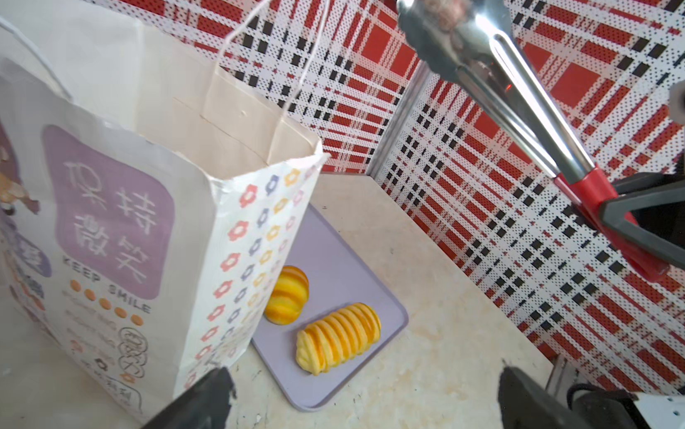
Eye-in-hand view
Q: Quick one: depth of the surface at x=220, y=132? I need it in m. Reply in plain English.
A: The surface at x=220, y=132 sits 0.286 metres from the camera.
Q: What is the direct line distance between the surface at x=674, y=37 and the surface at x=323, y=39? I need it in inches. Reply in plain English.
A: The distance separating the surface at x=674, y=37 and the surface at x=323, y=39 is roughly 27.0 inches.
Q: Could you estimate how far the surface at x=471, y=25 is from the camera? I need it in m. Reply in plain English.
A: Measured from the camera, the surface at x=471, y=25 is 0.177 metres away.
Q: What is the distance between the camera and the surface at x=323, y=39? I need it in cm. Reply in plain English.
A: Along the camera's viewing axis, the surface at x=323, y=39 is 64.6 centimetres out.
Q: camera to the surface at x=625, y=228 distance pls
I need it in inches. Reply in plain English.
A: Looking through the camera, the surface at x=625, y=228 is about 7.7 inches away.
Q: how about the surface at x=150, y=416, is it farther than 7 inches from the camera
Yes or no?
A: yes
